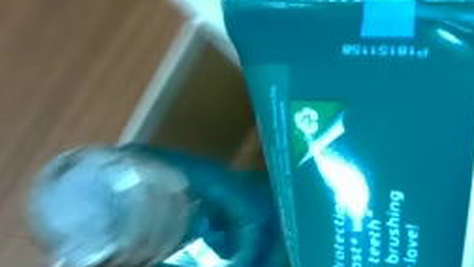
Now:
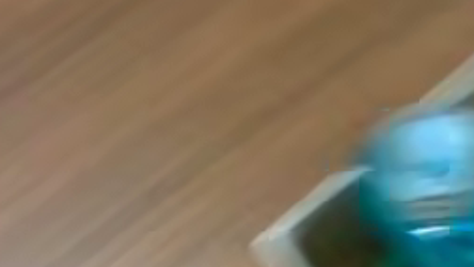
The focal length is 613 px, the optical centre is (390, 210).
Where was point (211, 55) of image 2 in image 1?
out of view
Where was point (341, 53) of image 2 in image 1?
[94, 20]
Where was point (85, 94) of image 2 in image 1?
out of view
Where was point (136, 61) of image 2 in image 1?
out of view
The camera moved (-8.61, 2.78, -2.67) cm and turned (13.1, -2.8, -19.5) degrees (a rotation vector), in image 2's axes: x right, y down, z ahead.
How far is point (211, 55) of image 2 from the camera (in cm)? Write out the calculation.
Match in image 1: out of view, so can't triangulate
Depth by eye ≈ 41.0 cm
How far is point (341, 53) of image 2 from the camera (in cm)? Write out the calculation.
Match in image 1: (94, 20)
Lens distortion: small
Corrected for the turn = (94, 20) rotated by (-13.1, 2.8, 19.5) degrees = (196, 90)
Shift in x = 196 − 341 = -145 px
Pixels from centre = 196 − 390 = -194 px
Depth = (focal length × move right − pixels from centre × move ahead) / shift = (613 × (-8.61) − (-194) × (-2.67)) / (-145) = (-5277.93 − 517.98) / (-145) = -5795.91 / (-145) = 40.0 cm
